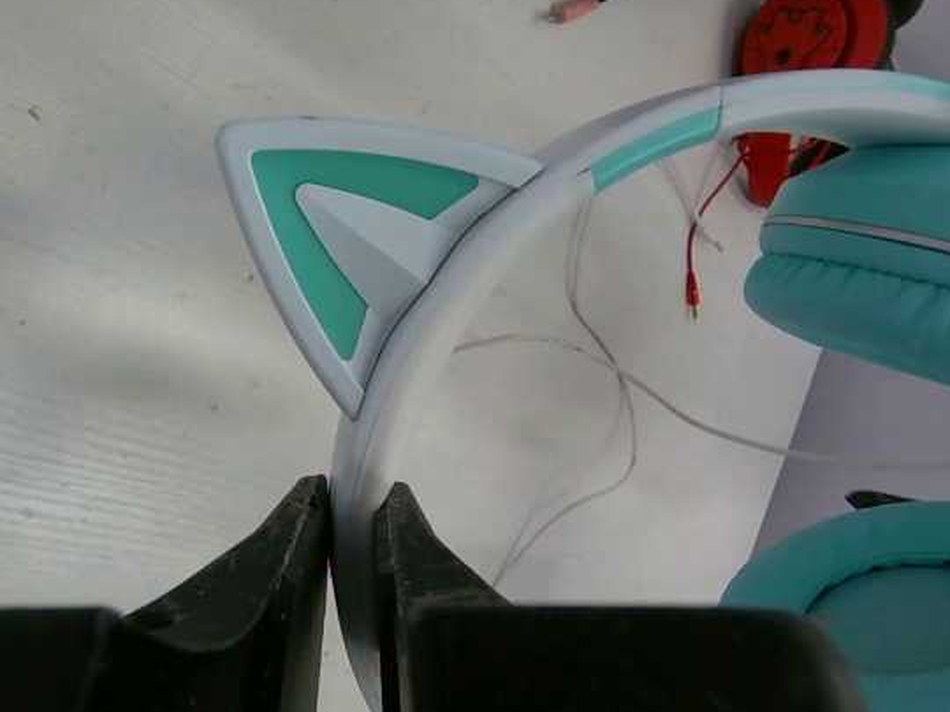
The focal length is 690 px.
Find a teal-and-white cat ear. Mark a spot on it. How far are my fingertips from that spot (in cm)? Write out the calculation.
Where the fingertips would meet: at (355, 494), depth ≈ 14.9 cm
Teal-and-white cat ear: at (352, 211), depth ≈ 11.5 cm
Ahead = object depth - fingertip depth = 11.5 - 14.9 = -3.4 cm
Right of the fingertips ≈ 0.1 cm
Down from the fingertips ≈ -5.1 cm
Distance = √(ahead² + right² + down²) = √((-3.4)² + 0.1² + (-5.1)²) = 6.1 cm
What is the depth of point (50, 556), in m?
0.258
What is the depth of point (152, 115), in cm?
24.3
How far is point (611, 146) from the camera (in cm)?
11.2
